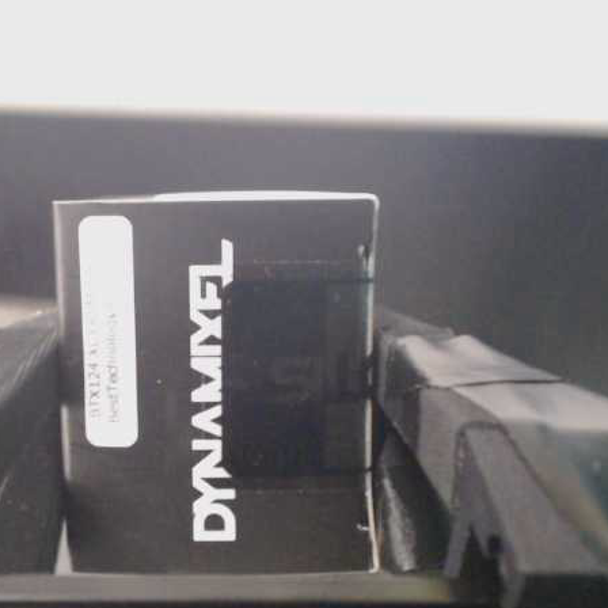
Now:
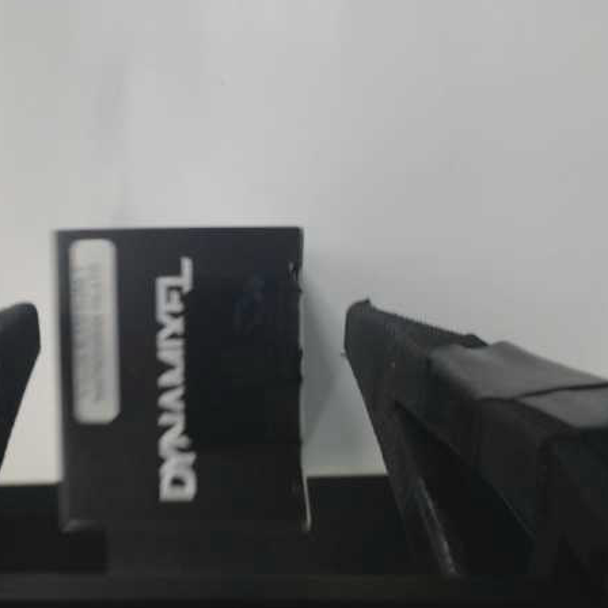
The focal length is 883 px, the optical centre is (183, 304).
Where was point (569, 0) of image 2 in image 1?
out of view
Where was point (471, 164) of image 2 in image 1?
out of view
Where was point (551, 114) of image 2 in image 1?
out of view
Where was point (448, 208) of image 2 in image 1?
out of view
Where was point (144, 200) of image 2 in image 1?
out of view
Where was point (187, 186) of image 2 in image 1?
out of view
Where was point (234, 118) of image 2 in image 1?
out of view
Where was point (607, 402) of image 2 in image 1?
on the gripper
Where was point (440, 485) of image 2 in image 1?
on the gripper
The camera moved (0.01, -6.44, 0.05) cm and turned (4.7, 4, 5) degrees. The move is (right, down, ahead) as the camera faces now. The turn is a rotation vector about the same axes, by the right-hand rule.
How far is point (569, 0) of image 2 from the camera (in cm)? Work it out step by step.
Match in image 1: out of view, so can't triangulate
Estimated depth: about 19.8 cm
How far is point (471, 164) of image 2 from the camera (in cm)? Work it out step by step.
Match in image 1: out of view, so can't triangulate
Estimated depth: about 20.3 cm
